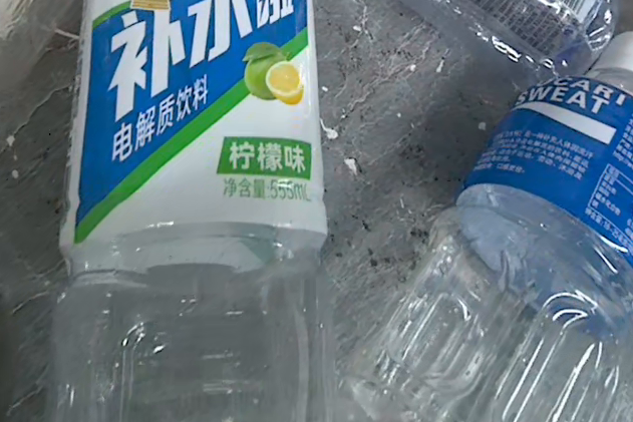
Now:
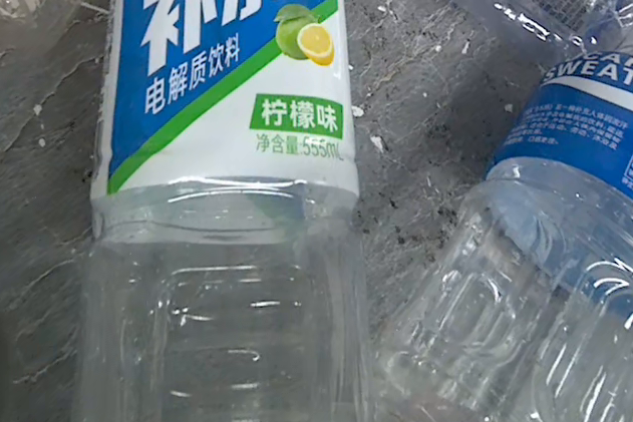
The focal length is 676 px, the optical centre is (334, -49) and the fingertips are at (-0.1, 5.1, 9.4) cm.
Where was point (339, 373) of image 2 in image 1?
[305, 402]
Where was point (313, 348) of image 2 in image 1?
[279, 383]
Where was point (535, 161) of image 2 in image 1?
[502, 189]
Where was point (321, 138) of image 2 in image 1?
[289, 180]
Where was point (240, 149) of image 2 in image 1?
[207, 194]
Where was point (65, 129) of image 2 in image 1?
[38, 160]
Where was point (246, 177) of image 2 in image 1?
[213, 222]
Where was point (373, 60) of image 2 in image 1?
[348, 81]
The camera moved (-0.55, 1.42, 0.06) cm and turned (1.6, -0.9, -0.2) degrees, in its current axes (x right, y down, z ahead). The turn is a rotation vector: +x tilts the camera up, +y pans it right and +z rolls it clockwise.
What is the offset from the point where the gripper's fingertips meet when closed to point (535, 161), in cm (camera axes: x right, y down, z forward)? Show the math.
Same point in image 1: (502, 189)
Lens distortion: small
With the camera's turn undone = (502, 189) rotated by (-1.6, 0.9, 0.2) degrees = (514, 212)
Shift in y = 212 - 161 = 51 px
Pixels from centre = 212 - (-49) = 261 px
Depth = (focal length · move down - pixels from centre · move ahead) / shift = (676 · 1.42 - 261 · 0.06) / 51 = (959.92 - 15.66) / 51 = 944.26 / 51 = 18.5 cm
Right of the camera ≈ 5.5 cm
Down from the camera ≈ 5.4 cm
From the fingertips = (right, down, depth) - fingertips = (5.5, 5.4, 18.5) - (-0.1, 5.1, 9.4) = (5.6, 0.3, 9.1) cm
Between the fingers? no
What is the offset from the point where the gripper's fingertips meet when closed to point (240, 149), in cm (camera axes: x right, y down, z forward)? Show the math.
Same point in image 1: (207, 194)
Lens distortion: small
With the camera's turn undone = (207, 194) rotated by (-1.6, 0.9, 0.2) degrees = (216, 214)
Shift in y = 214 - 149 = 65 px
Pixels from centre = 214 - (-49) = 263 px
Depth = (focal length · move down - pixels from centre · move ahead) / shift = (676 · 1.42 - 263 · 0.06) / 65 = (959.92 - 15.78) / 65 = 944.14 / 65 = 14.5 cm
Right of the camera ≈ -2.0 cm
Down from the camera ≈ 4.0 cm
From the fingertips = (right, down, depth) - fingertips = (-2.0, 4.0, 14.5) - (-0.1, 5.1, 9.4) = (-1.9, -1.1, 5.1) cm
Between the fingers? no
